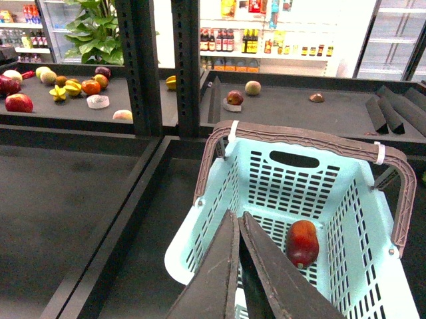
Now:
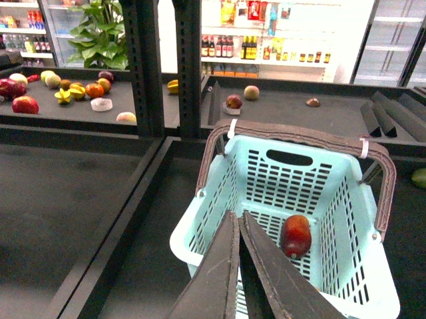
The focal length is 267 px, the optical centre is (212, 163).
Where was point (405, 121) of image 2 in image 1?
[413, 117]
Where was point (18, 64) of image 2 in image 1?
[14, 60]
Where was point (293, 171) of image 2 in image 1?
[298, 174]
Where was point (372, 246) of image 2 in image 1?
[388, 262]
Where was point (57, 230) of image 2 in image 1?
[49, 238]
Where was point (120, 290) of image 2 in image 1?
[114, 303]
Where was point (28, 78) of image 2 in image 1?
[22, 75]
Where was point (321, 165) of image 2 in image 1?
[328, 167]
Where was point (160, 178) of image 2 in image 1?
[158, 180]
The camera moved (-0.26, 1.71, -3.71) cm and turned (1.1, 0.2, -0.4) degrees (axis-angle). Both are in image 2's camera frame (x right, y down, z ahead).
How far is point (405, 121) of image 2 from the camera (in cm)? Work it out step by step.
Match in image 1: (413, 117)
Lens distortion: small
With the camera's turn undone = (413, 117) rotated by (-1.1, -0.2, 0.4) degrees = (411, 124)
Parallax in x = 411 - 405 = 6 px, too small to triangulate
Depth: about 118.2 cm
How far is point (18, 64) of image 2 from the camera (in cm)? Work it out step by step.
Match in image 1: (14, 60)
Lens distortion: small
With the camera's turn undone = (14, 60) rotated by (-1.1, -0.2, 0.4) degrees = (15, 64)
Parallax in x = 15 - 18 = -3 px, too small to triangulate
Depth: about 170.7 cm
